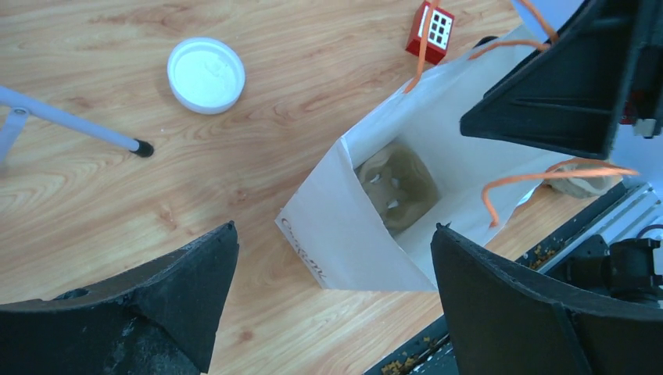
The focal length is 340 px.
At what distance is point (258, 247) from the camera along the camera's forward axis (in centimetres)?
43.2

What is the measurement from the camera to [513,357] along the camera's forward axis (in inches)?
3.22

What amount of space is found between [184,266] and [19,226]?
1.324ft

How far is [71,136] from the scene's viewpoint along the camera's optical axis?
0.401 meters

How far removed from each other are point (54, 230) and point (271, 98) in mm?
307

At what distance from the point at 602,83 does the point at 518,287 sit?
140 mm

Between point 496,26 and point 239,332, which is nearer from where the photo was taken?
point 239,332

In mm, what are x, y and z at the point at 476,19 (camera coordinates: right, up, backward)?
(279, 346, -674)

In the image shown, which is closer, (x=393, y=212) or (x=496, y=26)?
(x=393, y=212)

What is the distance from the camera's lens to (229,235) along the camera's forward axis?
136 mm

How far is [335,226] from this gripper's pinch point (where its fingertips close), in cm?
13.0

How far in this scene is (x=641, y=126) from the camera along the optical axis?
0.169 m

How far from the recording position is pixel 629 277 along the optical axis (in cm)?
45.2

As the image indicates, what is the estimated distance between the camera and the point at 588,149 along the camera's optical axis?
0.175 metres

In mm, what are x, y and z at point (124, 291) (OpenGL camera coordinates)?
(-47, -22, -74)

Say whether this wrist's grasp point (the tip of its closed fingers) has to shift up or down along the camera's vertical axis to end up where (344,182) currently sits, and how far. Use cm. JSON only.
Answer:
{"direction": "up", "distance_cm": 2.3}

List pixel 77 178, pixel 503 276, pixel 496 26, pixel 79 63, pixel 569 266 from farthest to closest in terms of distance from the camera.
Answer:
pixel 496 26 → pixel 569 266 → pixel 79 63 → pixel 77 178 → pixel 503 276

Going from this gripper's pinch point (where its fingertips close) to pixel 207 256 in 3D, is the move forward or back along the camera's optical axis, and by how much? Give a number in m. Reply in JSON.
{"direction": "back", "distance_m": 0.037}

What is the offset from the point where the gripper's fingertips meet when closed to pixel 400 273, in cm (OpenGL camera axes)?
(4.5, -4.0, -8.6)

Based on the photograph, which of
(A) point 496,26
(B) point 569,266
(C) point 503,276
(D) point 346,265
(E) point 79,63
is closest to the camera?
(C) point 503,276

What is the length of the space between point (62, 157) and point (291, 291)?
31.4cm

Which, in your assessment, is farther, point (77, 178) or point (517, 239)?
point (517, 239)

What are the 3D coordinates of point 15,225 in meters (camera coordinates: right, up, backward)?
(-0.349, -0.038, -0.362)

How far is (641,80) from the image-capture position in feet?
0.538

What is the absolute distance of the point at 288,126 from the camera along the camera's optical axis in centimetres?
48.9

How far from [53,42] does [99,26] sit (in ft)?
0.189

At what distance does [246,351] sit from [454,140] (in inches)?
13.91
